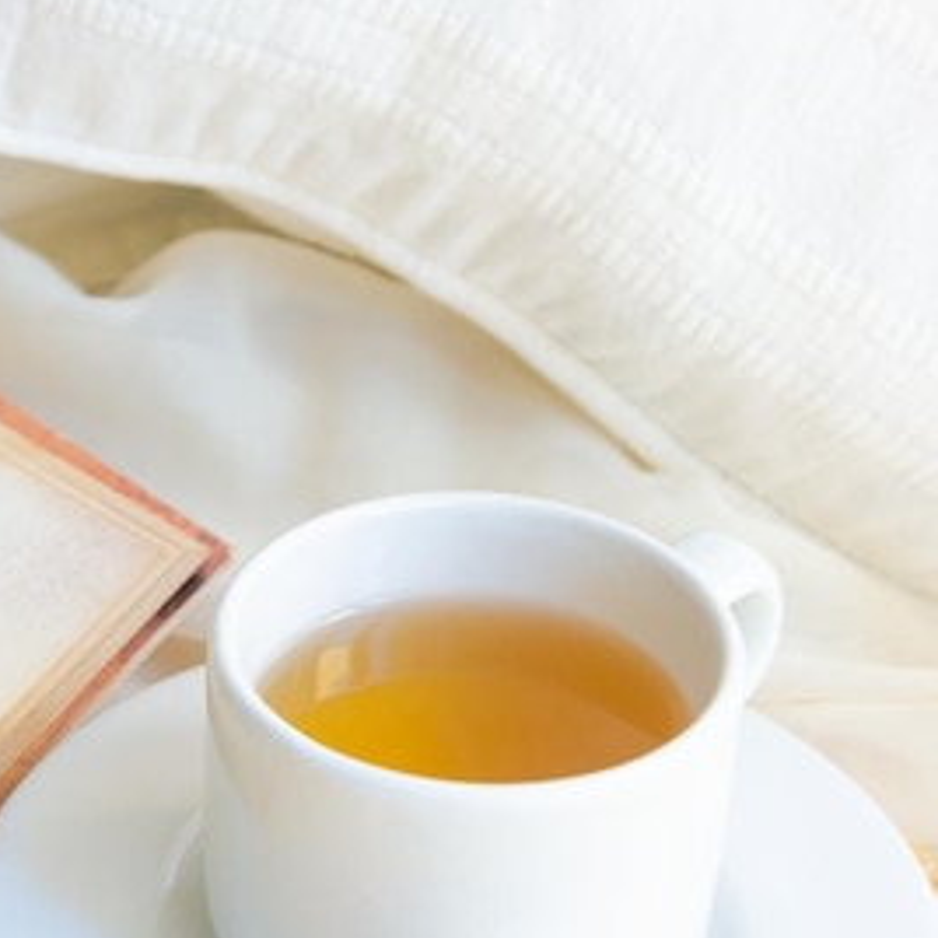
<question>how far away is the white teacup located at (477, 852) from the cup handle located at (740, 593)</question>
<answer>Straight line: 0.081 meters.</answer>
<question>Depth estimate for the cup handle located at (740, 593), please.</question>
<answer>Roughly 0.663 meters.</answer>
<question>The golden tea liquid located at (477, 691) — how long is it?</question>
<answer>0.067 meters, roughly.</answer>
